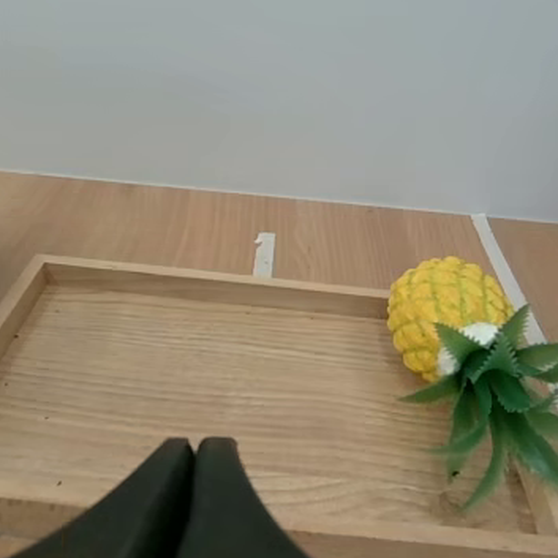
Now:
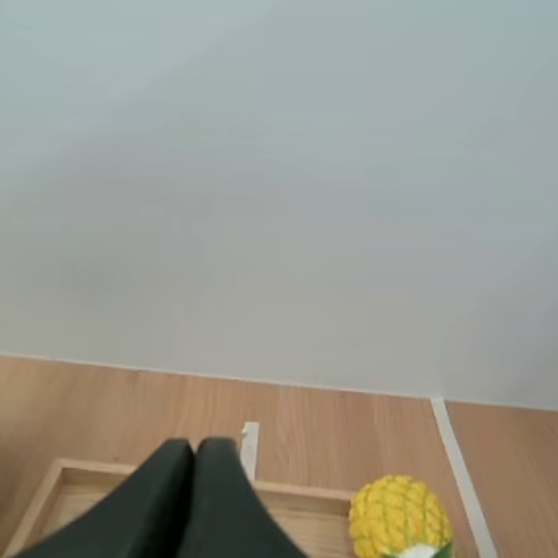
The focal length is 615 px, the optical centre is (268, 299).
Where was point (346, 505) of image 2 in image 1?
[381, 301]
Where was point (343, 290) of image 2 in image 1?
[374, 75]
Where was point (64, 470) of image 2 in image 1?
[46, 265]
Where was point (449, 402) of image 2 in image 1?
[492, 218]
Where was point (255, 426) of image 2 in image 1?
[270, 236]
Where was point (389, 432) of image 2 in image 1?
[424, 244]
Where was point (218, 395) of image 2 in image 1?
[227, 208]
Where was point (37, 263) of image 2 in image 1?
[7, 46]
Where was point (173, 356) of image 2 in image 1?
[173, 166]
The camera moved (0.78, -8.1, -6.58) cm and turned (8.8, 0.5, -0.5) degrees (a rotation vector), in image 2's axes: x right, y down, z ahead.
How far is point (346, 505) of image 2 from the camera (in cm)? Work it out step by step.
Match in image 1: (381, 301)
Lens distortion: small
Corrected for the turn = (381, 301) rotated by (-8.8, -0.5, 0.5) degrees = (376, 397)
Parallax in y = 397 - 505 = -108 px
Pixels from centre = 397 - 299 = 98 px
Depth = (focal length * move down - pixels from centre * move ahead) / parallax = (615 * (-8.1) - 98 * (-6.58)) / (-108) = (-4981.5 - (-644.84)) / (-108) = -4336.66 / (-108) = 40.2 cm
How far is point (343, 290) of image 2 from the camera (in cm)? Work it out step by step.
Match in image 1: (374, 75)
Lens distortion: small
Corrected for the turn = (374, 75) rotated by (-8.8, -0.5, 0.5) degrees = (366, 178)
Parallax in y = 178 - 290 = -112 px
Pixels from centre = 178 - 299 = -121 px
Depth = (focal length * move down - pixels from centre * move ahead) / parallax = (615 * (-8.1) - (-121) * (-6.58)) / (-112) = (-4981.5 - 796.18) / (-112) = -5777.68 / (-112) = 51.6 cm
